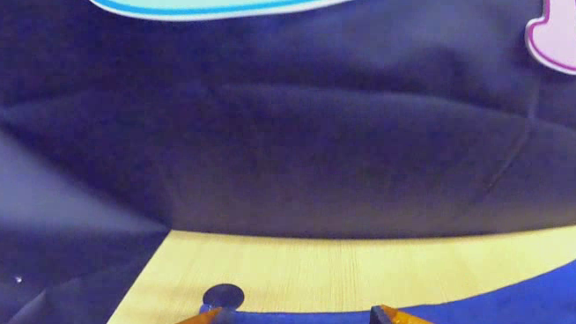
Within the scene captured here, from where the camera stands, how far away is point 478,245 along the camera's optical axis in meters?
0.395

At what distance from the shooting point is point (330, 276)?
358mm

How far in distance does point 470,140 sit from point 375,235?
0.733 ft

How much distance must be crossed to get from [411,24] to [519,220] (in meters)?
0.424

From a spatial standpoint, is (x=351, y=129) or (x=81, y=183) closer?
(x=351, y=129)

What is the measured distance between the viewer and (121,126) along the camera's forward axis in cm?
26.8

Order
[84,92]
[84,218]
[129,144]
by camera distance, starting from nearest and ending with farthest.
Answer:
[84,92]
[129,144]
[84,218]

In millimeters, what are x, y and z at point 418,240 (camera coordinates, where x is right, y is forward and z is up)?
(219, 418, -146)

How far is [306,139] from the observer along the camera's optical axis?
27.7cm

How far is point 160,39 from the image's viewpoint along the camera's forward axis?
0.200 meters

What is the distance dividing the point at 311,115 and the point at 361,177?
107 millimetres

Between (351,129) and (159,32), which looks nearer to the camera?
(159,32)

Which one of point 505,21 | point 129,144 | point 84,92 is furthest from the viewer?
point 129,144

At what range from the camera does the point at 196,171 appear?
318 millimetres

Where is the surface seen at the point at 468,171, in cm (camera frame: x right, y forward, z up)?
(21.9, 29.3, -0.8)

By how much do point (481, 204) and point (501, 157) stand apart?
10.1cm

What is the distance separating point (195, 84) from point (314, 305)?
1.032 feet

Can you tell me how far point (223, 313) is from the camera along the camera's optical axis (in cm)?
13.6

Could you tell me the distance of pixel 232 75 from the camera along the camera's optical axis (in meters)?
0.228

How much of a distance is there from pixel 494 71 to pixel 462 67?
0.040m

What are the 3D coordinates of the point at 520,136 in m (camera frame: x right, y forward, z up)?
(0.275, 0.250, 0.044)

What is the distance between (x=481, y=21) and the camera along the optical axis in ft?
0.586

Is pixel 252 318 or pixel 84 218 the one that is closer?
pixel 252 318
